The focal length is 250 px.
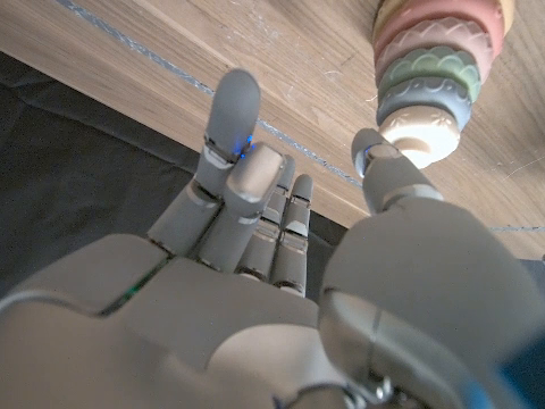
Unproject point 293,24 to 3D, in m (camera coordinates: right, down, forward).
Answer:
(0.020, -0.156, 0.245)

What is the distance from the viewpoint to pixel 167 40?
312 mm

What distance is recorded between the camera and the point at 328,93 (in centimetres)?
31.2

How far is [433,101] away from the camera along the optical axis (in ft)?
0.538

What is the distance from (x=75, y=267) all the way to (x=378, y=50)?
23.2 centimetres

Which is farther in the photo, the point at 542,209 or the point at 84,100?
the point at 84,100

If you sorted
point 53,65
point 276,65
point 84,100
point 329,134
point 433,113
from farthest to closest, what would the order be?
1. point 84,100
2. point 53,65
3. point 329,134
4. point 276,65
5. point 433,113

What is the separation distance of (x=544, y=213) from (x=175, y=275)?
57.1cm

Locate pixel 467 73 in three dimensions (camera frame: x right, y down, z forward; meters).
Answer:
(0.122, -0.076, 0.162)

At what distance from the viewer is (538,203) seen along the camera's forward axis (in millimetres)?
386

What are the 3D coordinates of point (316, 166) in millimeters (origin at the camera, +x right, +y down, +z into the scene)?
(85, -68, 498)

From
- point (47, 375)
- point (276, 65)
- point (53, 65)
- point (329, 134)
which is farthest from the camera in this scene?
point (53, 65)

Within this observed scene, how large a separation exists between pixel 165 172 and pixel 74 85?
21.4 centimetres

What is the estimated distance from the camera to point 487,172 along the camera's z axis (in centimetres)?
35.6

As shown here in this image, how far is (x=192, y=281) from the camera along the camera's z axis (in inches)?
2.62

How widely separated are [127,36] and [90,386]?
0.391 meters

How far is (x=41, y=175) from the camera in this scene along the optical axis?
1.534 ft

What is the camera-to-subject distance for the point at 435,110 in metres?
0.164

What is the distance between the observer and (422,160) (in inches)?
6.96

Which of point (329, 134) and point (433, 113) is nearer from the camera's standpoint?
point (433, 113)

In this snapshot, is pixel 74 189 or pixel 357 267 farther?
pixel 74 189

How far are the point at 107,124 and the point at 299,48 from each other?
0.451 metres

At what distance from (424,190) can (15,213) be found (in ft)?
2.026
